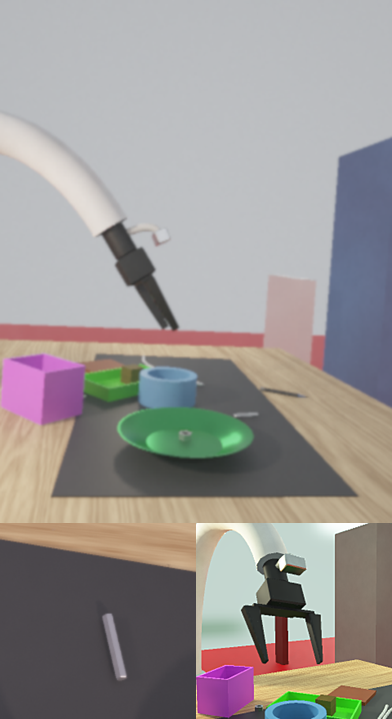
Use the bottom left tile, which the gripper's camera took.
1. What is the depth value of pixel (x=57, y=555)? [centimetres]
It's roughly 34.7 centimetres from the lens.
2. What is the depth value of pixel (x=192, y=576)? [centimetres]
About 37.0 centimetres.
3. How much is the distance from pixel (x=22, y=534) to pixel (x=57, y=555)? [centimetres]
2.9 centimetres or so.
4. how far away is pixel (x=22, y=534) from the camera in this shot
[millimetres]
It's roughly 351 millimetres from the lens.
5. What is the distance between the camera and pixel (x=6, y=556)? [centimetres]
It's about 33.6 centimetres away.
